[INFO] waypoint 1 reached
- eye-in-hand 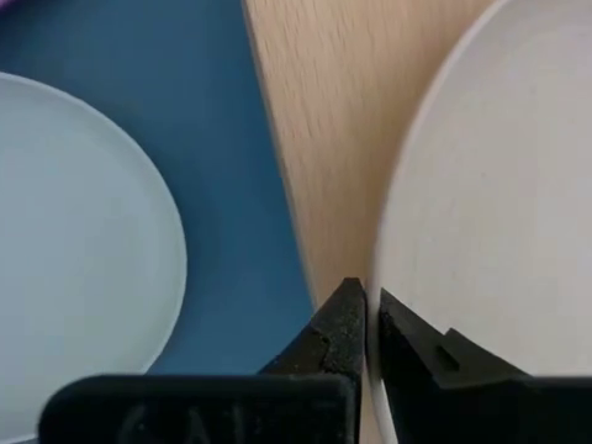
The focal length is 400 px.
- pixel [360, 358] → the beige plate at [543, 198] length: 0.104 meters
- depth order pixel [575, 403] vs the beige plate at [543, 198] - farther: the beige plate at [543, 198]
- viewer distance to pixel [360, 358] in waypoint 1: 0.065 meters
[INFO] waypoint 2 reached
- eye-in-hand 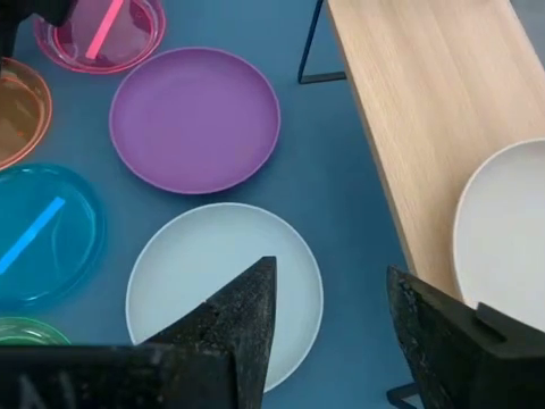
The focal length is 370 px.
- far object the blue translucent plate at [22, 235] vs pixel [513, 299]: the blue translucent plate at [22, 235]
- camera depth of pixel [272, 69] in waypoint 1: 0.118 meters
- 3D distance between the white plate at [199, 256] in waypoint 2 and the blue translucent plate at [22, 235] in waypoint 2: 0.186 meters
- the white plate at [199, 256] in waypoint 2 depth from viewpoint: 0.404 meters
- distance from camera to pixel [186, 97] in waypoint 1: 0.249 meters
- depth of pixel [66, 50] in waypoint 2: 0.474 meters
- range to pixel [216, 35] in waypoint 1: 0.247 meters
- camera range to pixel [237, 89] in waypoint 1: 0.254 meters
